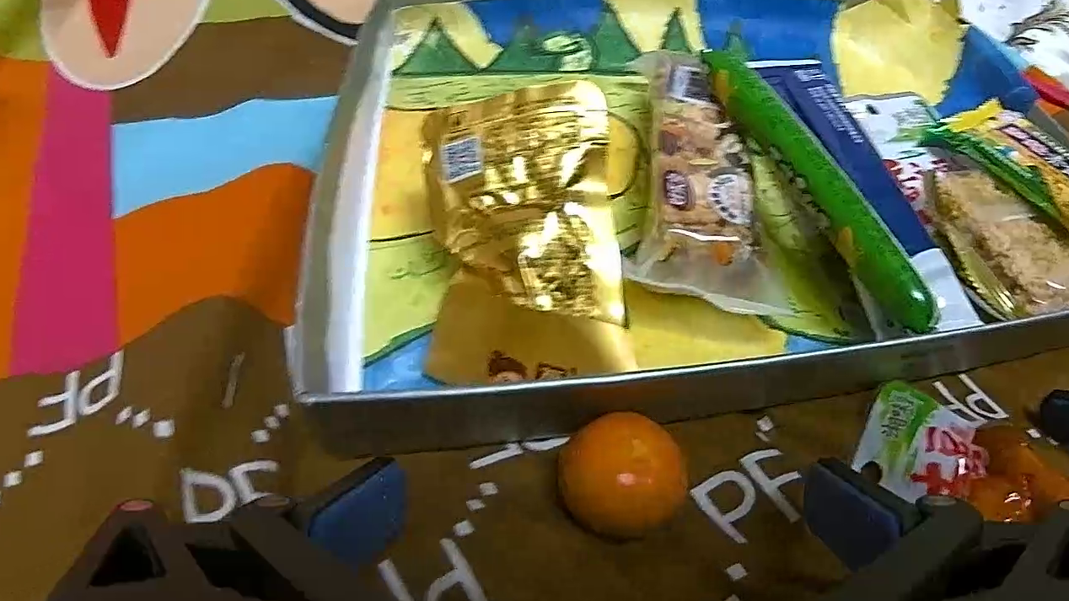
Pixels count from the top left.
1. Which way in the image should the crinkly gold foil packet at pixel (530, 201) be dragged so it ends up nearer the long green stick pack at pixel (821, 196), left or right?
right
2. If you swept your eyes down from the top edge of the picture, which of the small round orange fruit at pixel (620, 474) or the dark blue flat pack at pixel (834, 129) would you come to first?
the dark blue flat pack
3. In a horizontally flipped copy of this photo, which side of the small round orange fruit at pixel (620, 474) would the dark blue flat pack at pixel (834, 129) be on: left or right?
left
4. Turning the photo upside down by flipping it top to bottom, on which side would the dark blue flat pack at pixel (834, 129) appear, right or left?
right
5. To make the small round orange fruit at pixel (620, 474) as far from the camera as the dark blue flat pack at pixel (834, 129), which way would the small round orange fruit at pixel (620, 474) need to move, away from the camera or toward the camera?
away from the camera
